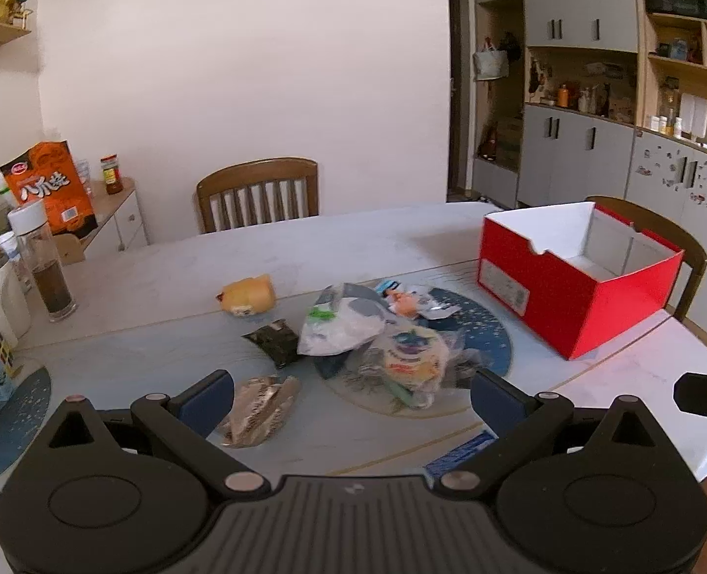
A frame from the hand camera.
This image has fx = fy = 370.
From this vantage point, how far off is the dark packet at column 279, row 341? Answer: Estimated at 39.7 centimetres.
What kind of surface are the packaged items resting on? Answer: They are resting on a light-coloured table top.
From the camera's point of view, is the round placemat at column 484, row 336 or the spot at pixel column 415, row 368 farther away? Answer: That's the round placemat at column 484, row 336.
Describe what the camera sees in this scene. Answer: Several packaged items and crinkled wrappers lie on a light-coloured table, with an open box to the right and a dark gripper in the foreground. Wooden chairs stand around the table. Behind it are a plain pale wall and some cabinets with shelves.
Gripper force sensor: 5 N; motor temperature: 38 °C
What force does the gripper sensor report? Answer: 5 N
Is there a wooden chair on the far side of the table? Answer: Yes, there is.
Distance of the point at column 247, row 295 relative to the silver wrapper at column 259, row 409? Answer: The distance is about 19.3 centimetres.
Estimate the distance between the camera and the silver wrapper at column 259, row 409. Answer: 29.3 centimetres, roughly.
